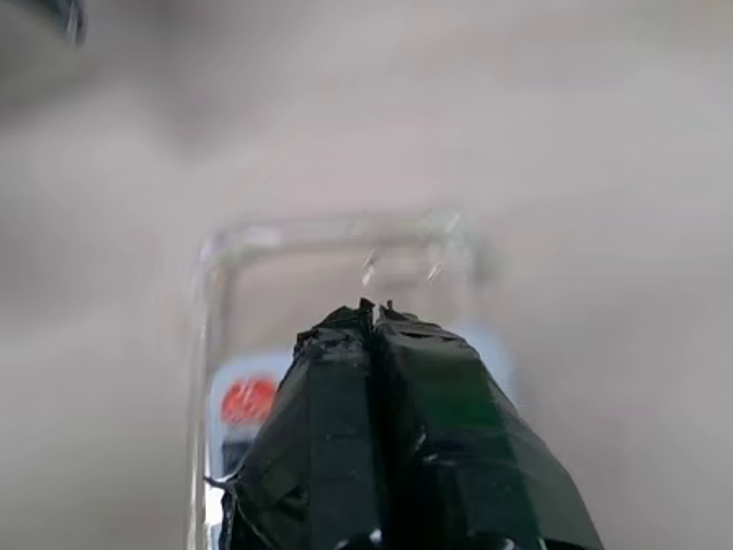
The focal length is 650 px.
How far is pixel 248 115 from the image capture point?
161mm

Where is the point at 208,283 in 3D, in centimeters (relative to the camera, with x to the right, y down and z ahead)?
(-3.5, 0.2, 14.1)

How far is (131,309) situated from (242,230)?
31 millimetres

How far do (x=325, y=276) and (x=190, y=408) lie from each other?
41 mm

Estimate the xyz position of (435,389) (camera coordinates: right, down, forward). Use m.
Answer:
(0.007, 0.012, 0.070)

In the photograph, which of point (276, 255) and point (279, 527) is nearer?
point (279, 527)

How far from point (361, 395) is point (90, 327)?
8.9 cm

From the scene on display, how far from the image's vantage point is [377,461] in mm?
64

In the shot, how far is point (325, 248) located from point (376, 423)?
8.0cm

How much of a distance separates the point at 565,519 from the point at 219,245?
10.4cm

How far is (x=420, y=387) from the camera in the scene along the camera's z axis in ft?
0.229

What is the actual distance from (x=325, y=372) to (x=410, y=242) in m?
0.076

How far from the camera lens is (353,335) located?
0.088m

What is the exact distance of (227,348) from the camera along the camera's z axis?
13.5 centimetres

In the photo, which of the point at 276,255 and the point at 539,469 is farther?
the point at 276,255

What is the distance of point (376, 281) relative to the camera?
14.2 cm

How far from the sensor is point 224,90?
0.163 metres

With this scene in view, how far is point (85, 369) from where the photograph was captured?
131 mm

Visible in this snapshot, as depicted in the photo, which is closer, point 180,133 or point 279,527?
point 279,527

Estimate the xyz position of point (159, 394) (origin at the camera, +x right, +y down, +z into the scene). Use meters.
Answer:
(-0.043, 0.025, 0.130)

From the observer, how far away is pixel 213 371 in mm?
132
